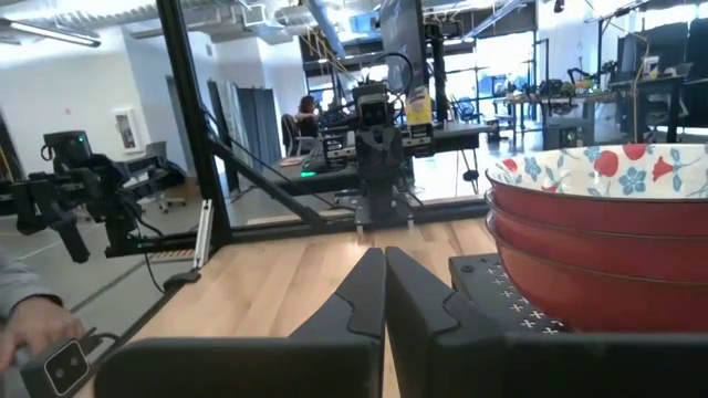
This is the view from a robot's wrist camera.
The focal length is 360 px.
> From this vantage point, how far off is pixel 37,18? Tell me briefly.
It's about 14.4 ft away.
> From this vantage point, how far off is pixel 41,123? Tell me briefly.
It's about 14.6 ft away.
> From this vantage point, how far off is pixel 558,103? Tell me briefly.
It's about 15.1 ft away.
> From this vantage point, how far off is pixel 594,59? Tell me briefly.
It's about 14.5 ft away.
